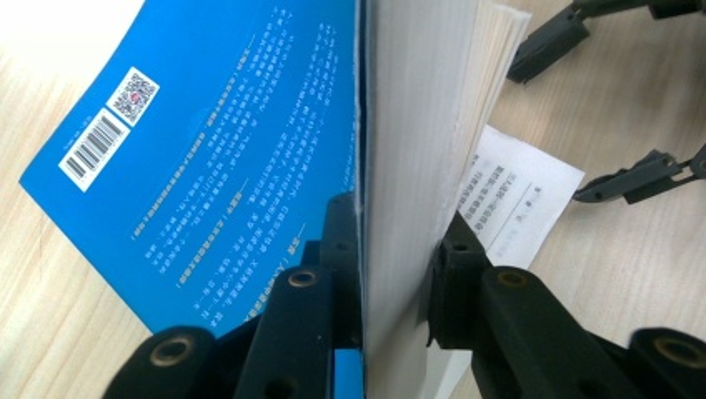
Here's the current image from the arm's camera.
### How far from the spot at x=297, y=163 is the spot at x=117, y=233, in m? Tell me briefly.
The 3D distance between the spot at x=117, y=233 and the spot at x=297, y=163 comes to 0.116 m.

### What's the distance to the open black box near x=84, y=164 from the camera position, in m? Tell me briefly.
This photo doesn't show any open black box.

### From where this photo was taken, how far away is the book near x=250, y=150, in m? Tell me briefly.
Relative to the camera, the book near x=250, y=150 sits at a depth of 0.216 m.

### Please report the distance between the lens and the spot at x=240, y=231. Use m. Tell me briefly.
The range from the camera to the spot at x=240, y=231 is 0.209 m.

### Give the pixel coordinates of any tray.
This photo doesn't show any tray.

